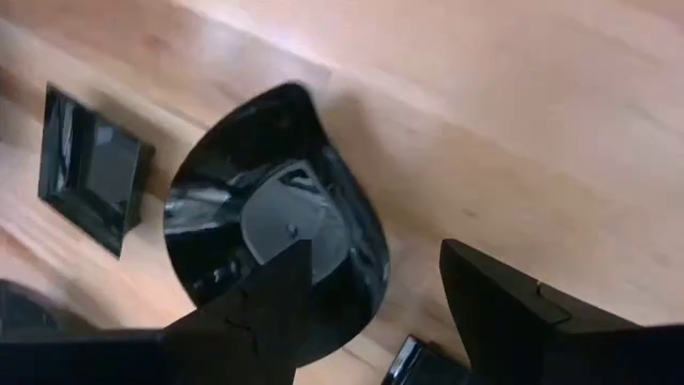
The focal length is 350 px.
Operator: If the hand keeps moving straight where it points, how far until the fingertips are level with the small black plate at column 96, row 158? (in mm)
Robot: About 65mm
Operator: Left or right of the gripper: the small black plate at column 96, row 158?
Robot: Left
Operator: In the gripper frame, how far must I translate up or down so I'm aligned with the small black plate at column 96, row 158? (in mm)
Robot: 13mm up
